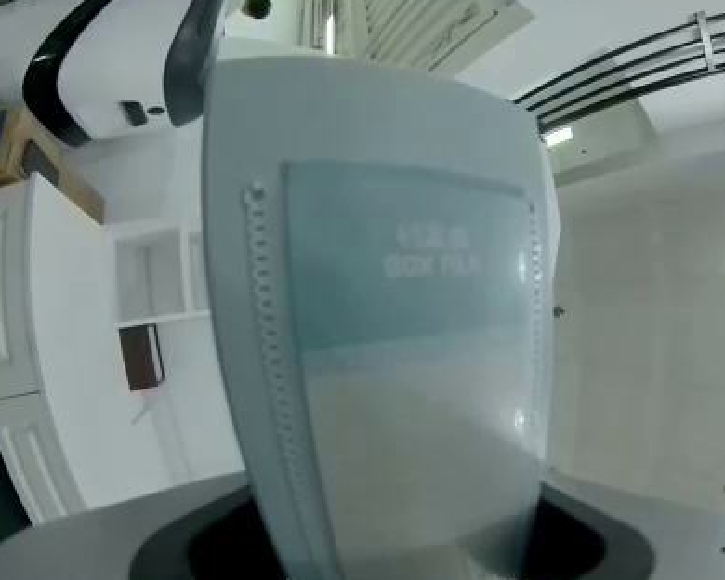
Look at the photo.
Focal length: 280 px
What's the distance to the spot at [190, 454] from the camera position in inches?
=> 34.8 inches.
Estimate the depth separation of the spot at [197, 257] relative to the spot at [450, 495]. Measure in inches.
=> 35.0 inches.
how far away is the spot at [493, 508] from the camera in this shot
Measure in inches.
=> 2.3 inches.
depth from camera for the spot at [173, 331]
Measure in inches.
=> 35.8 inches.
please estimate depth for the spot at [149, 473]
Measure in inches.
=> 27.1 inches.
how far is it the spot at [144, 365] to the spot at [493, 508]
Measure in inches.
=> 39.6 inches.
